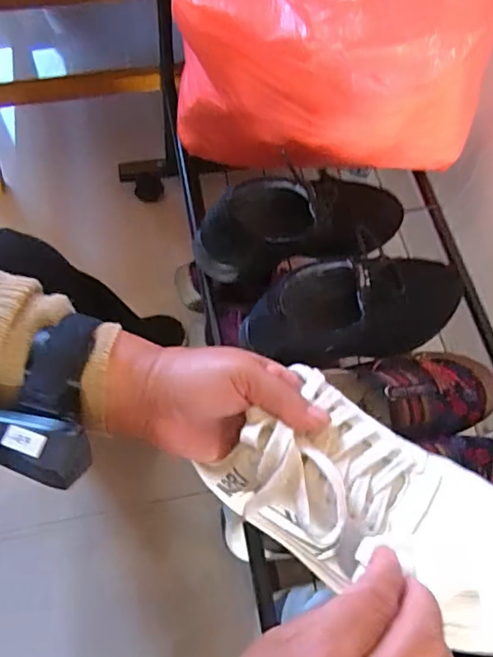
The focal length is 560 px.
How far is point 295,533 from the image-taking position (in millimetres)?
342

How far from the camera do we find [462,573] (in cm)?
28.8

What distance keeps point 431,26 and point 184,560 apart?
0.933 meters

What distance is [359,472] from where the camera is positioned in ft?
1.045

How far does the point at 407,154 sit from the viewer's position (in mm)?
620

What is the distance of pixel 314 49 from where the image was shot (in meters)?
0.472

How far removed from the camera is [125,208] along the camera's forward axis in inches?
38.75

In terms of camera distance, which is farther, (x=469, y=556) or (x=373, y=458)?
(x=373, y=458)

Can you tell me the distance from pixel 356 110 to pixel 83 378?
1.257 feet

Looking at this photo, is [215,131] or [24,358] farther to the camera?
[215,131]

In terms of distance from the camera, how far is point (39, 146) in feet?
2.946

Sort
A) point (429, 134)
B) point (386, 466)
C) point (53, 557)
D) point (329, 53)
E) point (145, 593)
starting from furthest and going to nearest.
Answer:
1. point (145, 593)
2. point (53, 557)
3. point (429, 134)
4. point (329, 53)
5. point (386, 466)

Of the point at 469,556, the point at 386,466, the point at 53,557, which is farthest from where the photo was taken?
the point at 53,557

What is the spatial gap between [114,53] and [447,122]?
1088 millimetres

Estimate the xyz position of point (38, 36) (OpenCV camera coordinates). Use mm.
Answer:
(-528, -744, 1334)

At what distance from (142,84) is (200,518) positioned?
2.514ft

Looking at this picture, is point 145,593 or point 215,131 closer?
point 215,131

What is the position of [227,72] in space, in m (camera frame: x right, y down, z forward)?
(-0.020, -0.258, 0.537)

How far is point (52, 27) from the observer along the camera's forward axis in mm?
1321

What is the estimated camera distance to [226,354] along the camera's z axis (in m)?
0.335

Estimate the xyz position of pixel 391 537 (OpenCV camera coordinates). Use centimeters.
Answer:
(7.5, 10.7, 30.3)

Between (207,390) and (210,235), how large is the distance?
276 mm
